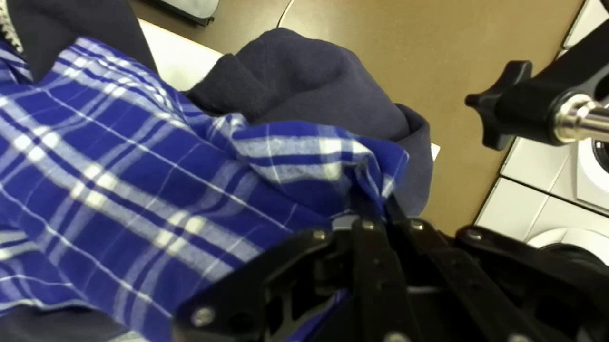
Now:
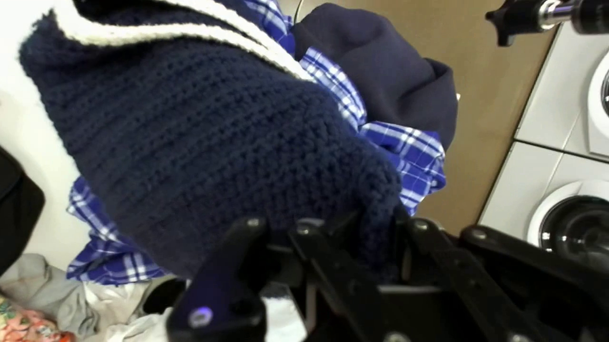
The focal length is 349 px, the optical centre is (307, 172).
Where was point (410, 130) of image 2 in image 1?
hidden
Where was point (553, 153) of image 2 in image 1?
[538, 194]
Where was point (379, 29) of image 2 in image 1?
[340, 68]
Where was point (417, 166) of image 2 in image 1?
hidden
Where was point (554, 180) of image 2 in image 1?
[538, 222]
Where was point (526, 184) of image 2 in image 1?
[509, 224]
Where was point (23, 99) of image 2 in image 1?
out of view
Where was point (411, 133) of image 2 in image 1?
hidden
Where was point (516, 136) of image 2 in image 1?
[502, 171]
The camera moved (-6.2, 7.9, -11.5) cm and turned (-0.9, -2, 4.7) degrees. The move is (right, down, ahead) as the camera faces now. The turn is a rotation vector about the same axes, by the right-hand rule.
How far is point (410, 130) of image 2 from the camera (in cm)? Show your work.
In image 1: hidden, so can't triangulate
Estimated depth: about 47.9 cm
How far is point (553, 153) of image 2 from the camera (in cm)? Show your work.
In image 1: (538, 194)
Lens distortion: small
Corrected for the turn = (538, 194) rotated by (0.9, 2, -4.7) degrees = (557, 169)
Shift in y = 169 - 153 = 16 px
Pixels from centre = 169 - 172 = -3 px
Depth = (focal length * move down - pixels from centre * move ahead) / shift = (349 * 7.9 - (-3) * (-11.5)) / 16 = (2757.1 - 34.5) / 16 = 2722.6 / 16 = 170.2 cm
